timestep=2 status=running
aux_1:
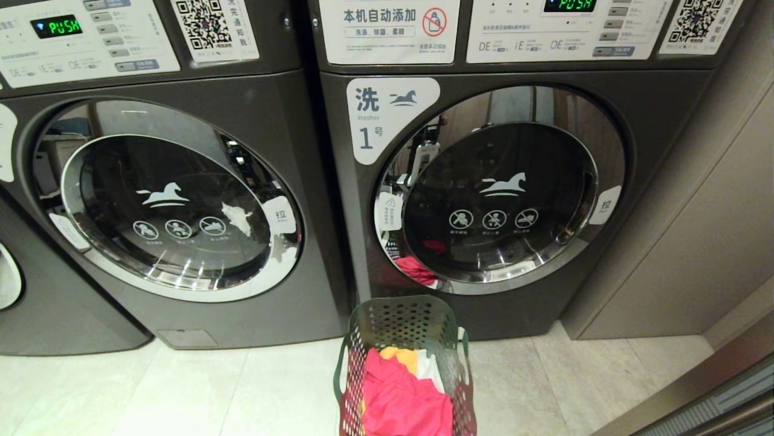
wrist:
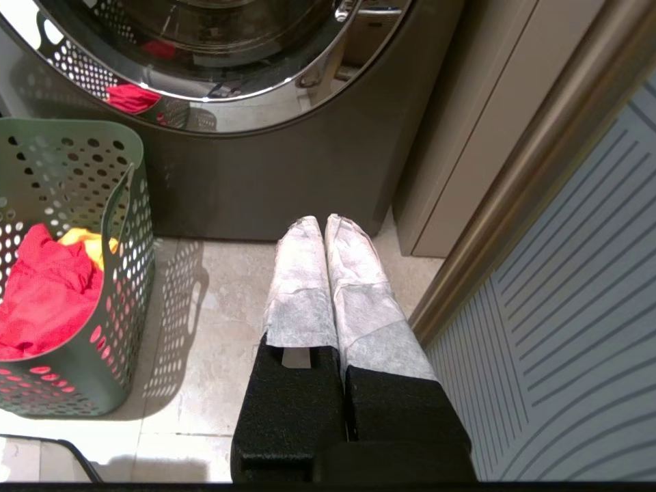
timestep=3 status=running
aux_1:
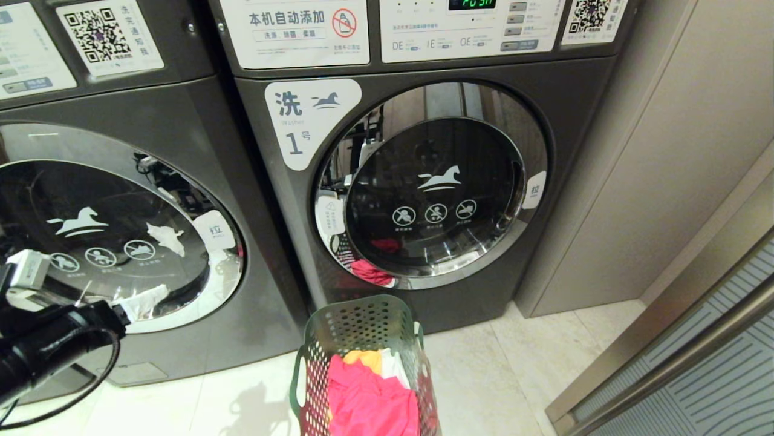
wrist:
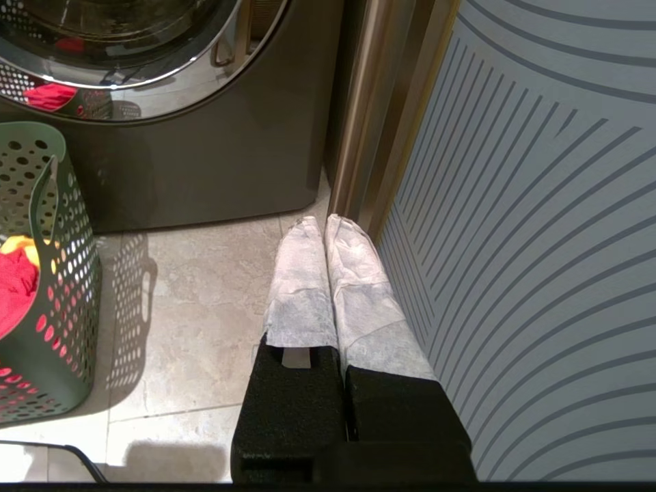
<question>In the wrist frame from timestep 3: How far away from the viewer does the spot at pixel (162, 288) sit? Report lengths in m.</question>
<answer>0.812 meters</answer>
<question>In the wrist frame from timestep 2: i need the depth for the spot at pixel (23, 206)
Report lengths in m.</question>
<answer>0.694 meters</answer>
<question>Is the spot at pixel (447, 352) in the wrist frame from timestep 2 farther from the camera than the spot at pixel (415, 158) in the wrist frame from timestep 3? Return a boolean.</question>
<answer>true</answer>
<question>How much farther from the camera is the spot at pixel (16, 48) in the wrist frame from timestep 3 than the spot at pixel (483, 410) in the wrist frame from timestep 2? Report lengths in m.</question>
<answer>0.159 meters</answer>
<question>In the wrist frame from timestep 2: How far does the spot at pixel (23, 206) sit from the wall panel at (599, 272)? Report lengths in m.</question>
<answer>0.799 meters</answer>
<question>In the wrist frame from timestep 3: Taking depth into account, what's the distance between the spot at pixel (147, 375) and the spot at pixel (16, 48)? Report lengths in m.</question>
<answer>0.519 meters</answer>
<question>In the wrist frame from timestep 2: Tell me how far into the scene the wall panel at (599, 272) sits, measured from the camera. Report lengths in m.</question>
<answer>0.266 meters</answer>
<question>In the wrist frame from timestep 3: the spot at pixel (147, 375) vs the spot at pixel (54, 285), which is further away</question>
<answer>the spot at pixel (147, 375)</answer>
